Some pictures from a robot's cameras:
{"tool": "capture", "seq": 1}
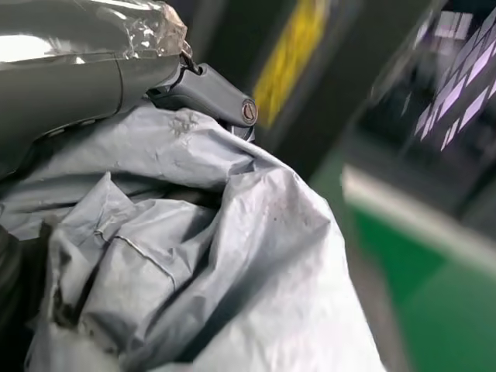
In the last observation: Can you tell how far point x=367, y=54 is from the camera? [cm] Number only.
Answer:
27.7
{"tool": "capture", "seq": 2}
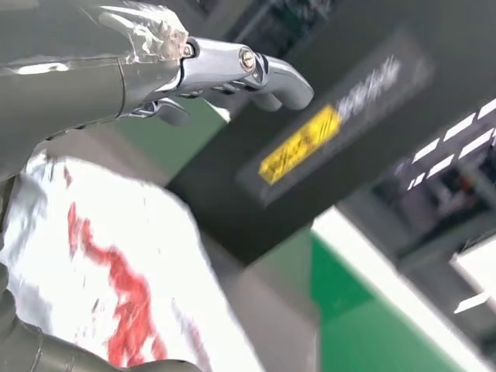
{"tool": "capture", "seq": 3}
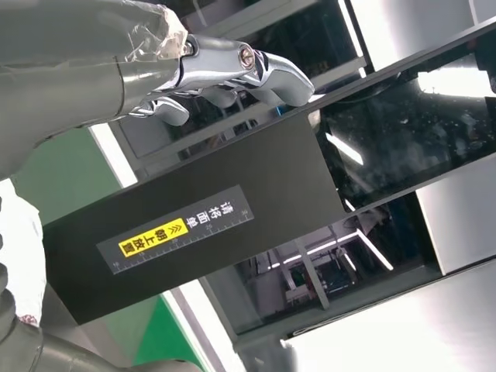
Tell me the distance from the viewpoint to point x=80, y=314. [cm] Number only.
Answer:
45.1
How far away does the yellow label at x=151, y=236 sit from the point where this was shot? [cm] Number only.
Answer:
41.9
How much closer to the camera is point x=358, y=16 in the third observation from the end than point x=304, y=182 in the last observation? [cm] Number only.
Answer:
13.9
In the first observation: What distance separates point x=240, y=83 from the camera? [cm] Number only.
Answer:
30.0
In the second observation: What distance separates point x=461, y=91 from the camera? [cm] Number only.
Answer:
28.9
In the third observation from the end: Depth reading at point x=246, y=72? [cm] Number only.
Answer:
29.5
